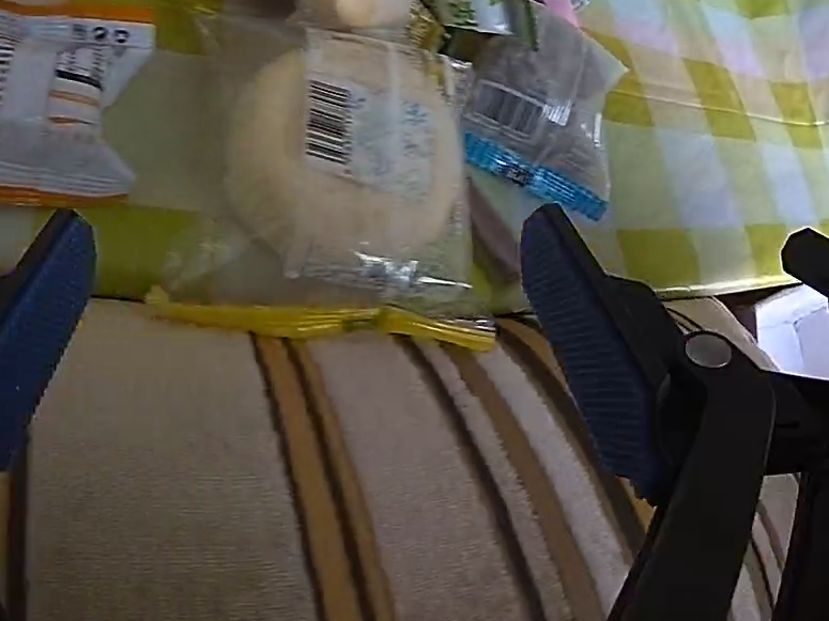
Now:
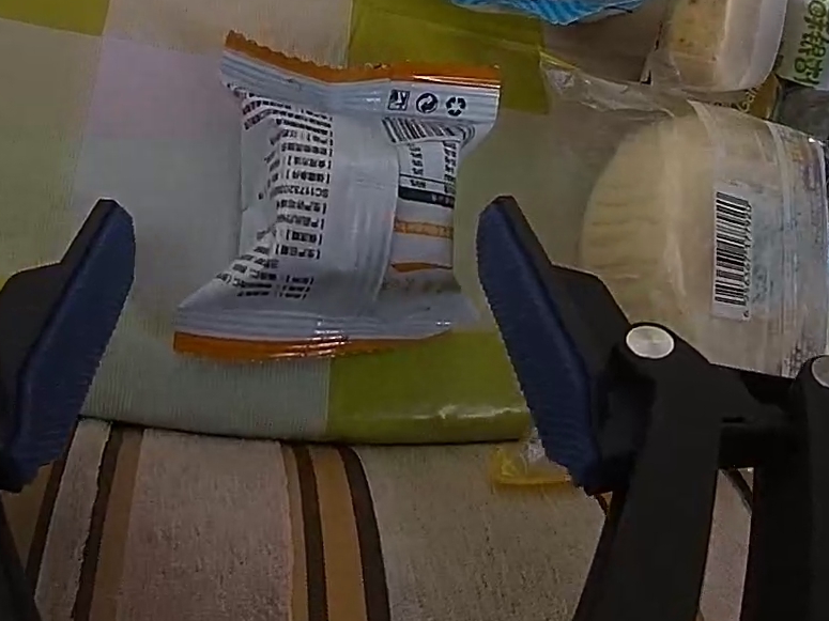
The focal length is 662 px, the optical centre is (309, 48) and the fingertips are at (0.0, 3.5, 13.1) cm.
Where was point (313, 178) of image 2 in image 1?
[0, 63]
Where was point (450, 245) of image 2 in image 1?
[95, 111]
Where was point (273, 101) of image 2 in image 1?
out of view
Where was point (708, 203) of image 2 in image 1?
[303, 87]
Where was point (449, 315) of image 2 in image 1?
[107, 173]
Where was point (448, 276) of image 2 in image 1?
[93, 131]
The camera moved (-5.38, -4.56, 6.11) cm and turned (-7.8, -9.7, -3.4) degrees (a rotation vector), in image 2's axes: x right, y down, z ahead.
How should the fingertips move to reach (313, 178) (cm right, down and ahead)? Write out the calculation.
In image 1: (0, 63)
Lens distortion: noticeable, but triangulation still works here
With the camera's turn undone = (0, 63) rotated by (7.8, 9.7, 3.4) degrees = (128, -40)
Disparity in y = -40 - 178 = -218 px
Pixels from centre = -40 - 48 = -88 px
Depth = (focal length * move down - pixels from centre * move ahead) / disparity = (662 * (-4.56) - (-88) * 6.11) / (-218) = (-3018.72 - (-537.68)) / (-218) = -2481.04 / (-218) = 11.4 cm
Right of the camera = (x - centre x) * depth / focal length = (313 - 309) * 11.4 / 662 = 0.1 cm
Down from the camera = (y - centre y) * depth / focal length = (178 - 48) * 11.4 / 662 = 2.2 cm
From the fingertips = (right, down, depth) - fingertips = (0.1, 2.2, 11.4) - (0.0, 3.5, 13.1) = (0.1, -1.3, -1.7) cm
Between the fingers? maybe
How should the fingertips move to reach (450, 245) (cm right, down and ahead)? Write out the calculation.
In image 1: (95, 111)
Lens distortion: small
With the camera's turn undone = (95, 111) rotated by (7.8, 9.7, 3.4) degrees = (213, 11)
Disparity in x = 213 - 450 = -237 px
Pixels from centre = 213 - 309 = -96 px
Depth = (focal length * move right - pixels from centre * move ahead) / disparity = (662 * (-5.38) - (-96) * 6.11) / (-237) = (-3561.56 - (-586.56)) / (-237) = -2975 / (-237) = 12.6 cm
Right of the camera ≈ 2.8 cm
Down from the camera ≈ 3.9 cm
From the fingertips = (right, down, depth) - fingertips = (2.8, 3.9, 12.6) - (0.0, 3.5, 13.1) = (2.8, 0.4, -0.5) cm
Between the fingers? maybe
